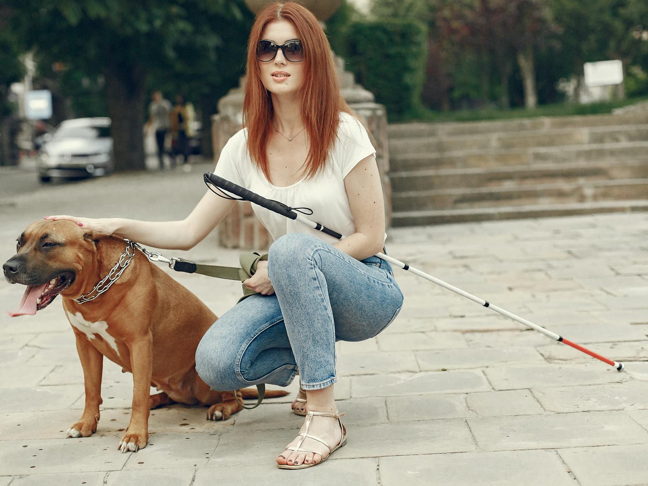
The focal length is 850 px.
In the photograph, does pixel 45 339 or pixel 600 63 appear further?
pixel 600 63

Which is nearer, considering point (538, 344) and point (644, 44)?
point (538, 344)

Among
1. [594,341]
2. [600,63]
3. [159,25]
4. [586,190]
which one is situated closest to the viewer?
[594,341]

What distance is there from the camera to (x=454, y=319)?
18.4 ft

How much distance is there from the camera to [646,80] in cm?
3510

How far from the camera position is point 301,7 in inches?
139

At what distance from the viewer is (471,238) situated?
29.7 feet

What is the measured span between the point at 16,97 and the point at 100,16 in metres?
40.0

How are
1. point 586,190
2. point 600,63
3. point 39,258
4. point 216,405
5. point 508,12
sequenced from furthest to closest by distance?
point 508,12
point 600,63
point 586,190
point 216,405
point 39,258

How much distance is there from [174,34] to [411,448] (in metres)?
14.4

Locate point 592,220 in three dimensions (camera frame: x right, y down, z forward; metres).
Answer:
(3.07, -0.25, 9.73)

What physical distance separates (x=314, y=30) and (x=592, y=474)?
79.5 inches

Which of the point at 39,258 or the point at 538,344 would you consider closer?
the point at 39,258

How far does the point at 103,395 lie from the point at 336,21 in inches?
1024

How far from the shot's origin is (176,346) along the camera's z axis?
3663 millimetres

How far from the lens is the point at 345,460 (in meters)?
3.25

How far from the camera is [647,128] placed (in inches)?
461

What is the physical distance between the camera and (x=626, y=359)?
4.44m

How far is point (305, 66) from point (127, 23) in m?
11.8

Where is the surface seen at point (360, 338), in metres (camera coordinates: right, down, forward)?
(0.15, 0.40, 3.59)

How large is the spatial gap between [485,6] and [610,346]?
26.4m

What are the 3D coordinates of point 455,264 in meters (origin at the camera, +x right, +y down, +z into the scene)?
(1.16, 0.19, 7.48)

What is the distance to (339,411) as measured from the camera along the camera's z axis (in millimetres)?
3865
